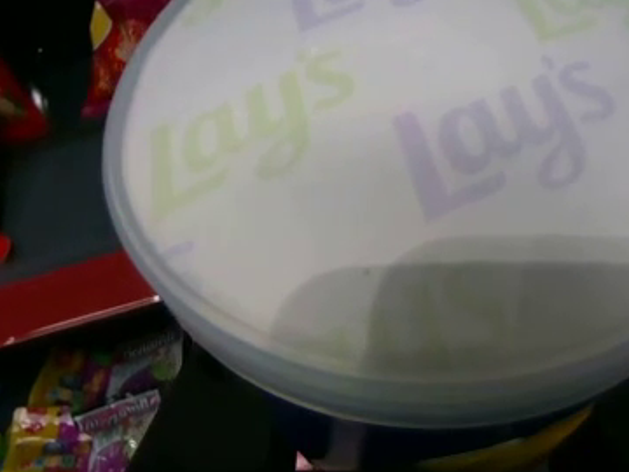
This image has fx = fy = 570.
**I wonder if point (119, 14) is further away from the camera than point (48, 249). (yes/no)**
yes

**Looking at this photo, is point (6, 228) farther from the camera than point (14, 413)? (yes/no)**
no

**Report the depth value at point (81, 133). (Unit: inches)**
18.8

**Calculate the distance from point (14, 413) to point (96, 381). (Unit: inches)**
4.2

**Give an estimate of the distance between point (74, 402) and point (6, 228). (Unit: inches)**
18.0

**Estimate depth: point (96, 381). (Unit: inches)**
31.6

